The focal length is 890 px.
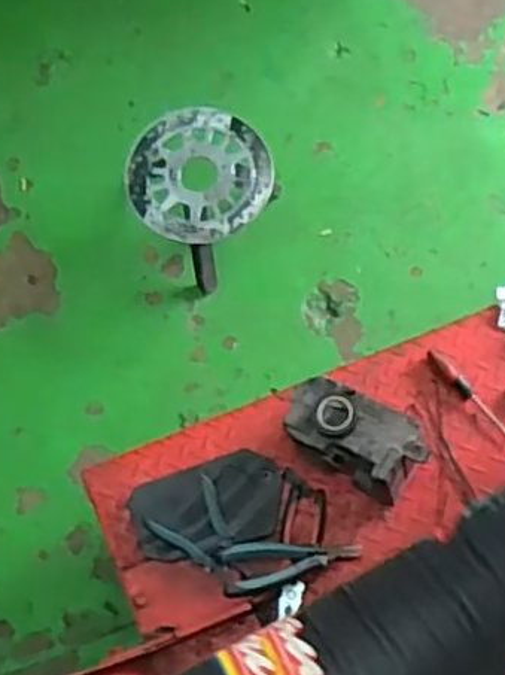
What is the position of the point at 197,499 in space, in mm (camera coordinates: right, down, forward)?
(-74, 219, 1197)

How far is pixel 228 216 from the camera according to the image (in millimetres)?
1408

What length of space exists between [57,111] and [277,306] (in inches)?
21.04

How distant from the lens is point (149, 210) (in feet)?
4.685

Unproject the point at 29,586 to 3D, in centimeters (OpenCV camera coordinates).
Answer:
(-34.5, 38.6, 138.4)

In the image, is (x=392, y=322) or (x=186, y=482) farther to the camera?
(x=392, y=322)

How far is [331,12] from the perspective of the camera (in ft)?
5.497

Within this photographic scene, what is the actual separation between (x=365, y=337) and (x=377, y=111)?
1.311 feet

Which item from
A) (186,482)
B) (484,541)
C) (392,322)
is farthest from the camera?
(392,322)

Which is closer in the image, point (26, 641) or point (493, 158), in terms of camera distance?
point (26, 641)

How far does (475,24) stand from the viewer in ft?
5.367

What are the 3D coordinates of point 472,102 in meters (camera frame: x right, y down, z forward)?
(0.376, -0.387, 1.578)

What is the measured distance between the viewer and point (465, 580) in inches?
12.80

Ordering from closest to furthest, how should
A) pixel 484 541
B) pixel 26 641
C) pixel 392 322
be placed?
pixel 484 541, pixel 26 641, pixel 392 322

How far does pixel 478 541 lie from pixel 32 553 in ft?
3.846

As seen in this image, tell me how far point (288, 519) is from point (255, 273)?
46.6 cm

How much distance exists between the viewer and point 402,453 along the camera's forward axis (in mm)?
1115

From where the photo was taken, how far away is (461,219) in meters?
1.511

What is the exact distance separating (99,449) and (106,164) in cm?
48.8

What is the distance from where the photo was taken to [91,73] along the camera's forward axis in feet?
5.647

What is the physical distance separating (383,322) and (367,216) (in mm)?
180

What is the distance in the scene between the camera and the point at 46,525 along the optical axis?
141.0 centimetres

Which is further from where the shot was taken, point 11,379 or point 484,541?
point 11,379
